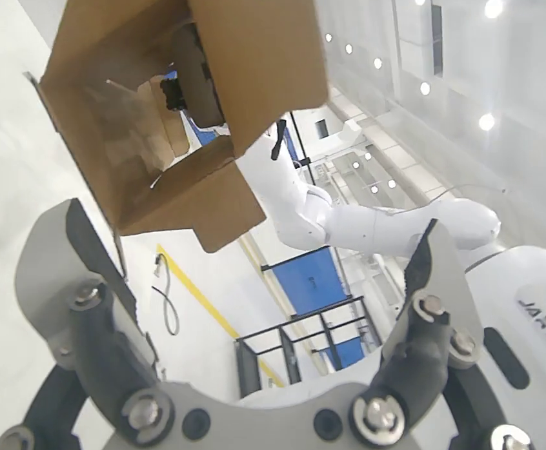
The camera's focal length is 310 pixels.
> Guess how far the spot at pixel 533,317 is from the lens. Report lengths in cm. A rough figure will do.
33cm from the camera.
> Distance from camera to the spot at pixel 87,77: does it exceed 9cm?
Yes
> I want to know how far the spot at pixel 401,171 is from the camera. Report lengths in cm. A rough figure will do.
It's roughly 576cm from the lens.
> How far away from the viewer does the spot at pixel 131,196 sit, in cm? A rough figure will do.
Roughly 17cm from the viewpoint.
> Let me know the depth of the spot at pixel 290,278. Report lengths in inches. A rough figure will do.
Around 183in.
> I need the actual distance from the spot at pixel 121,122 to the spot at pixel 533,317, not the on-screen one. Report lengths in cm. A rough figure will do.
About 43cm.
